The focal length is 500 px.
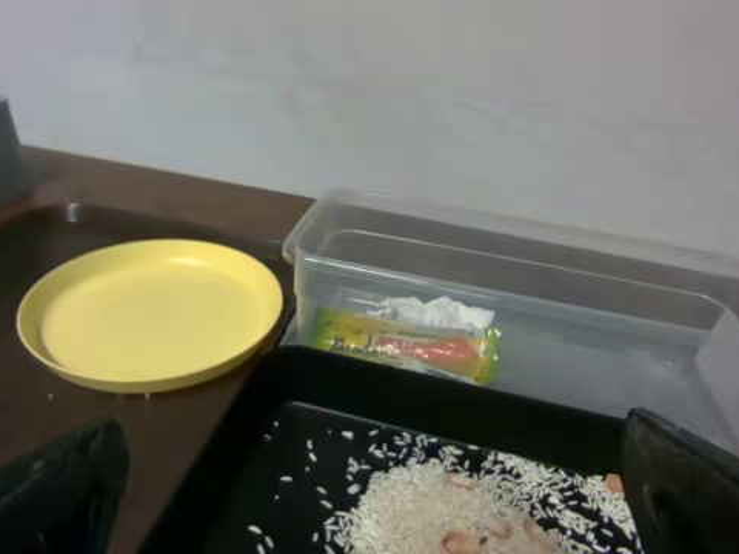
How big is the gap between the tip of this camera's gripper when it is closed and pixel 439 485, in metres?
0.210

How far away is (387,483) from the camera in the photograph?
28.1 cm

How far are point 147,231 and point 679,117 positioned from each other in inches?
21.87

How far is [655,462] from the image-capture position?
0.080m

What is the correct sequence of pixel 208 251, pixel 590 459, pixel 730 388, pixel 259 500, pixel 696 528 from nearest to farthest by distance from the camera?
pixel 696 528
pixel 259 500
pixel 590 459
pixel 730 388
pixel 208 251

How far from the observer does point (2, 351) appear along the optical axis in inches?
13.21

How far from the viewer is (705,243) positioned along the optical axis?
563mm

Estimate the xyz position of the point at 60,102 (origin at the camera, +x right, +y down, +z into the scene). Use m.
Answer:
(-0.406, -0.230, 0.644)

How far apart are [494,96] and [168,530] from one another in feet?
1.619

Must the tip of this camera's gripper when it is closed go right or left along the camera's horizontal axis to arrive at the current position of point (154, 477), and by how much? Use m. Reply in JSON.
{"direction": "left", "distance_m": 0.115}

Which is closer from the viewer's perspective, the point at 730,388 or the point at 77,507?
the point at 77,507

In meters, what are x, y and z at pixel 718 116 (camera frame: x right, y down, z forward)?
(0.351, -0.162, 0.503)

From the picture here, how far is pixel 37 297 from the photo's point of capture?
1.196ft

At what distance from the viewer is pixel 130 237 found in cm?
48.9

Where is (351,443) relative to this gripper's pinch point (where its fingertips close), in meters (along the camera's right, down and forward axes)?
(-0.009, 0.067, 0.209)

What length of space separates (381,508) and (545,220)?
42.3cm

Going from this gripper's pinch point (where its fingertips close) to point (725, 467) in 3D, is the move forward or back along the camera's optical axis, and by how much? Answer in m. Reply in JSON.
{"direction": "back", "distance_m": 0.027}

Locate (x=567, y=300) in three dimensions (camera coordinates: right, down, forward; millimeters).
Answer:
(158, 19, 401)

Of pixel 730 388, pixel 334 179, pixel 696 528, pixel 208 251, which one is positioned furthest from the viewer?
pixel 334 179

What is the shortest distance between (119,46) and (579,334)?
0.606 m

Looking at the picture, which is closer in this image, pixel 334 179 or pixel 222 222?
pixel 222 222

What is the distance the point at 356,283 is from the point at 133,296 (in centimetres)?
20.5

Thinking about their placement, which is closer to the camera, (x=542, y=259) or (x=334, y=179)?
(x=542, y=259)

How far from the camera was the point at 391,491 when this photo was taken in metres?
0.277

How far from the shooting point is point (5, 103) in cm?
51.9

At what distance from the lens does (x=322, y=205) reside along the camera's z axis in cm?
36.5

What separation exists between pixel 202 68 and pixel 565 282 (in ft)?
1.550
